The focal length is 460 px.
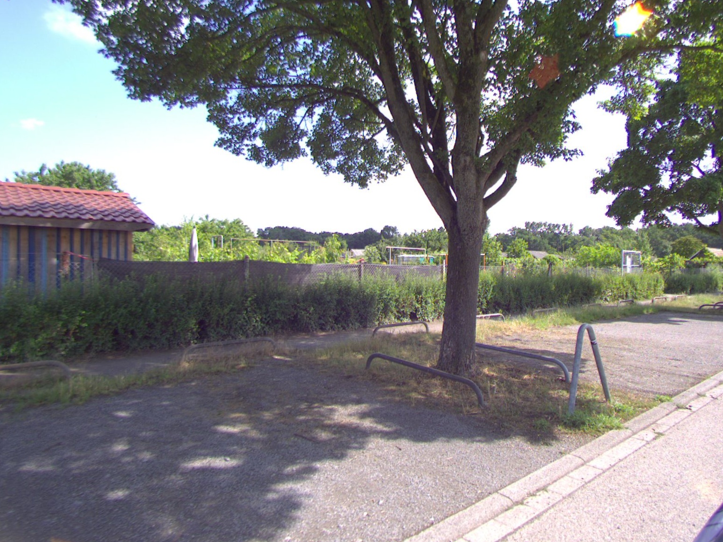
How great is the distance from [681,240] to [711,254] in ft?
21.1

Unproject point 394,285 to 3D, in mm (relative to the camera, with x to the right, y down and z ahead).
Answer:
(855, 358, 12017)

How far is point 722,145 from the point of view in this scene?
42.2ft

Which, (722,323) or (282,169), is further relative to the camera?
(722,323)

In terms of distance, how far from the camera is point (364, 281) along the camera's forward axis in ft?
37.2

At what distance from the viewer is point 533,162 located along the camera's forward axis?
9.93 metres

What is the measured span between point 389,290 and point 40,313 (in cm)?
718

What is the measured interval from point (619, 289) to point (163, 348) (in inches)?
757

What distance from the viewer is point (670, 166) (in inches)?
574

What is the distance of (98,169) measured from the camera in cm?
4217

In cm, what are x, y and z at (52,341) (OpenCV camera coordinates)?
(-465, 103, 713)

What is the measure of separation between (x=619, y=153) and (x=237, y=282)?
13.0 m

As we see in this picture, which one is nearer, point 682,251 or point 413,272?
point 413,272

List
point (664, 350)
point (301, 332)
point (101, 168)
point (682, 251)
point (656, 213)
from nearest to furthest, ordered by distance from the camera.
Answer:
point (664, 350)
point (301, 332)
point (656, 213)
point (101, 168)
point (682, 251)

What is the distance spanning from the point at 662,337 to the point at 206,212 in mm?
37412

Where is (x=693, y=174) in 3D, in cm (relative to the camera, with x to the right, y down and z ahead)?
(1081, -303, 1471)

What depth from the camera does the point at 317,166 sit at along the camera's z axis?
955cm

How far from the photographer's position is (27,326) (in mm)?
6933

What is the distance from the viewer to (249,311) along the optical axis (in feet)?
31.3

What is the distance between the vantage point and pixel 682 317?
536 inches

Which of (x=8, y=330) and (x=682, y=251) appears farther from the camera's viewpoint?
(x=682, y=251)

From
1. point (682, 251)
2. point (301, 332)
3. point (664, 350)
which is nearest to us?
point (664, 350)

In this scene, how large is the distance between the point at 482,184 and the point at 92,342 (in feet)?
21.2
